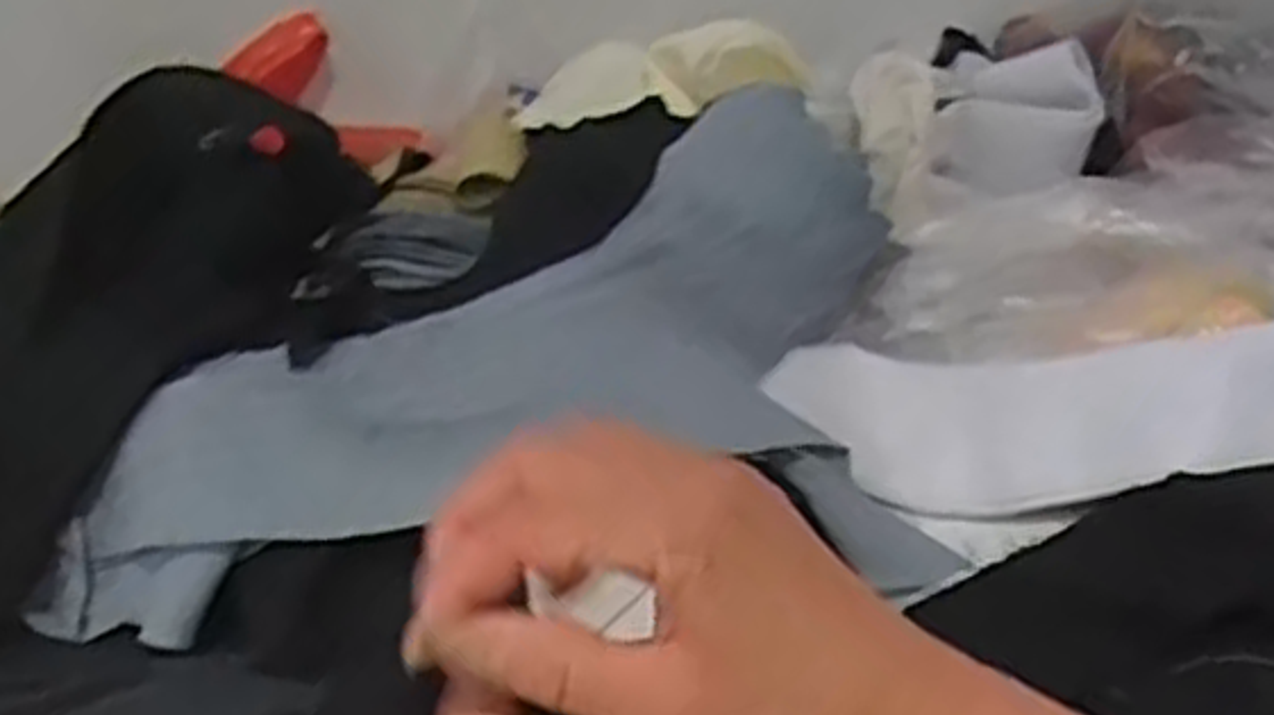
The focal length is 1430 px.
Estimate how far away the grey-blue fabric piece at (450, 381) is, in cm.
57.1
